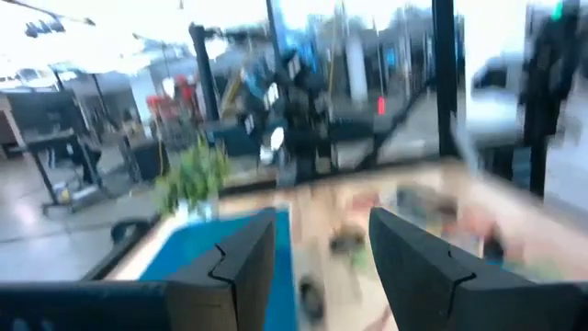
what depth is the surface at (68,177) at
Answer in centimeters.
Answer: about 342.0cm
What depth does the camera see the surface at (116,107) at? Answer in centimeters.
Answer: about 337.0cm
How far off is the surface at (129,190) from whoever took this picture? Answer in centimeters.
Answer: about 320.3cm
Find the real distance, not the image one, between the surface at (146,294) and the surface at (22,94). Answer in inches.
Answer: about 167.7in
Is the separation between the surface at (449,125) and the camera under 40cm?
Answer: no
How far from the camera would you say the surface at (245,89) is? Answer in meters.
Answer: about 0.562m
